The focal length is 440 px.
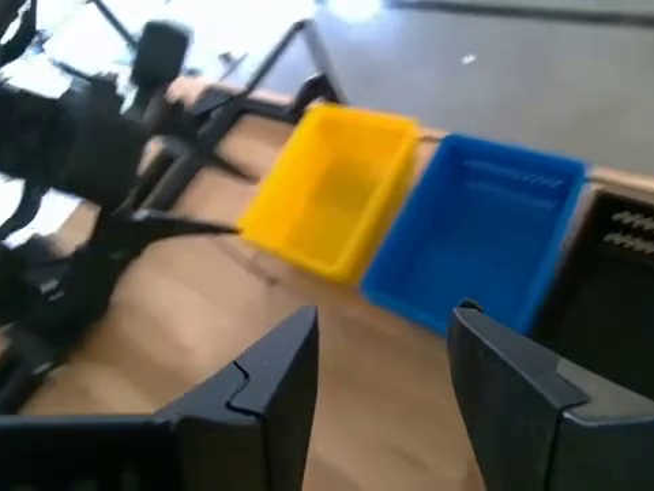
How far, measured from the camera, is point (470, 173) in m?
0.435

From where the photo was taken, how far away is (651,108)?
1439 mm

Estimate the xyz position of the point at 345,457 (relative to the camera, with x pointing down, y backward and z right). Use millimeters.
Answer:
(183, -380, 16)

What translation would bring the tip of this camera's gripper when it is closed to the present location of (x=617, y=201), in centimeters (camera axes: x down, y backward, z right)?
(-5.3, -21.8, 20.7)

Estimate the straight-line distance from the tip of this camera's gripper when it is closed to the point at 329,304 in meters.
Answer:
0.348

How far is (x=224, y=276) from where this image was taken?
52.8cm

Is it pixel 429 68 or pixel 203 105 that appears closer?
pixel 203 105

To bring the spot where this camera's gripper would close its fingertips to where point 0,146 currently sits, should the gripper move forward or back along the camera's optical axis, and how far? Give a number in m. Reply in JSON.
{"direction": "forward", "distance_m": 0.173}

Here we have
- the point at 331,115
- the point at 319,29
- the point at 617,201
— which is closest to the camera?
the point at 617,201

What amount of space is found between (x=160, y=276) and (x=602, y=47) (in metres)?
1.823

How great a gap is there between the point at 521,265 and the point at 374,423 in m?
0.191

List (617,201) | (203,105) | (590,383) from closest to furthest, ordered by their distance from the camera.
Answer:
(590,383)
(617,201)
(203,105)

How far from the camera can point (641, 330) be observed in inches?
12.99

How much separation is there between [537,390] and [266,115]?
60.8 cm

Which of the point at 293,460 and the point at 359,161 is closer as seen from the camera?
the point at 293,460

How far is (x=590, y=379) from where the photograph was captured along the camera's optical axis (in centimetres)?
6.7

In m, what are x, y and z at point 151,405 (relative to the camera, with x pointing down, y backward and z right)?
(0.172, -0.480, -0.187)

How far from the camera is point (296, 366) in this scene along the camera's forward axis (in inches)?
2.93

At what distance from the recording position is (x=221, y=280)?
527 millimetres

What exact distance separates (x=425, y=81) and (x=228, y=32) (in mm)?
1328

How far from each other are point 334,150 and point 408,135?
0.104m

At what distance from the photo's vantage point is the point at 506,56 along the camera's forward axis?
1764mm

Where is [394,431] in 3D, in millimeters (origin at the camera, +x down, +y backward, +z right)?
(159, -376, 58)

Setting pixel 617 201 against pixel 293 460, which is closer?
pixel 293 460

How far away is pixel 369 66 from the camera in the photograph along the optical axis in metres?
2.011

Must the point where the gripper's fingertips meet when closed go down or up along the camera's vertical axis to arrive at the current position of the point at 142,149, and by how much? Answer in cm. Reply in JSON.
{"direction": "up", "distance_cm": 8.3}

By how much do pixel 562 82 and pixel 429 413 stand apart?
1651 mm
